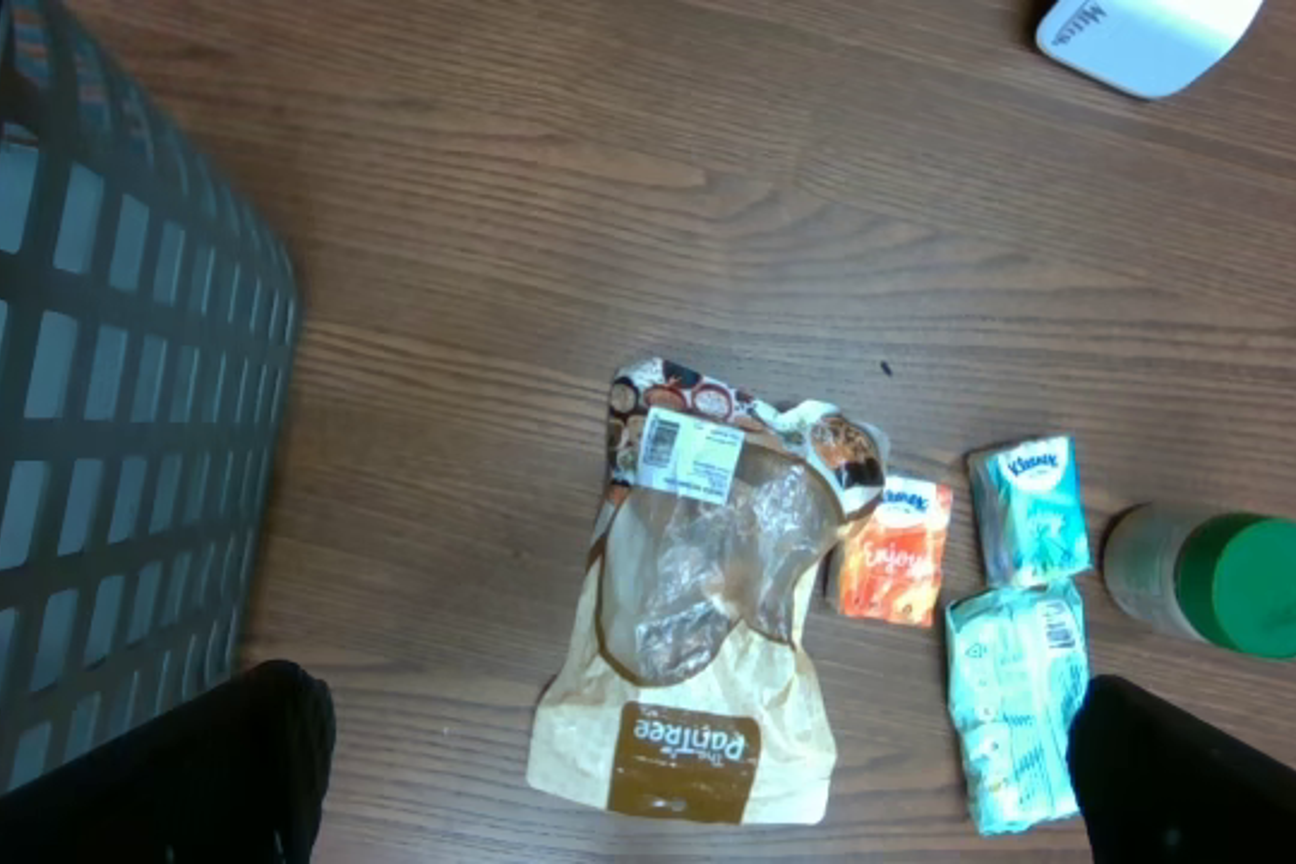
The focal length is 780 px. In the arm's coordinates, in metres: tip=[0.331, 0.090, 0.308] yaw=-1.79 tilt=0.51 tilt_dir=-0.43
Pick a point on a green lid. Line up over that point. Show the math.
Green lid: pixel (1258, 574)
Going straight down, the gripper lands at: (623, 524)
Offset right in the picture ≈ 0.289 m
Offset up in the picture ≈ -0.019 m
Picture right, in the arm's axes = (cos(yaw), sin(yaw)) = (cos(-1.79), sin(-1.79)) = (-0.217, -0.976)
Picture up, in the arm's axes = (-sin(yaw), cos(yaw)) = (0.976, -0.217)
Move = offset right · picture right + offset up · picture up = 0.289 · (-0.217, -0.976) + (-0.019) · (0.976, -0.217) = (-0.081, -0.278) m
Goal = tip + move = (0.331, 0.090) + (-0.081, -0.278) = (0.250, -0.188) m
Length of the move = √((-0.081)² + (-0.278)²) = 0.290 m
Lined up before moving (within 0.02 m)? 0.290 ≥ 0.02, so no
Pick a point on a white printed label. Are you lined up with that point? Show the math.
White printed label: pixel (687, 447)
Going straight down, the gripper lands at: (623, 524)
Offset right in the picture ≈ 0.031 m
Offset up in the picture ≈ 0.038 m
Picture right, in the arm's axes = (cos(yaw), sin(yaw)) = (cos(-1.79), sin(-1.79)) = (-0.217, -0.976)
Picture up, in the arm's axes = (-sin(yaw), cos(yaw)) = (0.976, -0.217)
Move = offset right · picture right + offset up · picture up = 0.031 · (-0.217, -0.976) + 0.038 · (0.976, -0.217) = (0.030, -0.039) m
Goal = tip + move = (0.331, 0.090) + (0.030, -0.039) = (0.361, 0.051) m
Length of the move = √(0.030² + (-0.039)²) = 0.049 m
Lined up (within 0.02 m)? 0.049 ≥ 0.02, so no
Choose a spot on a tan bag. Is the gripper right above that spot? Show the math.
Tan bag: pixel (682, 728)
Going straight down, the gripper lands at: (623, 524)
Offset right in the picture ≈ 0.030 m
Offset up in the picture ≈ -0.098 m
Picture right, in the arm's axes = (cos(yaw), sin(yaw)) = (cos(-1.79), sin(-1.79)) = (-0.217, -0.976)
Picture up, in the arm's axes = (-sin(yaw), cos(yaw)) = (0.976, -0.217)
Move = offset right · picture right + offset up · picture up = 0.030 · (-0.217, -0.976) + (-0.098) · (0.976, -0.217) = (-0.102, -0.008) m
Goal = tip + move = (0.331, 0.090) + (-0.102, -0.008) = (0.229, 0.082) m
Length of the move = √((-0.102)² + (-0.008)²) = 0.102 m
Lined up (within 0.02 m)? 0.102 ≥ 0.02, so no
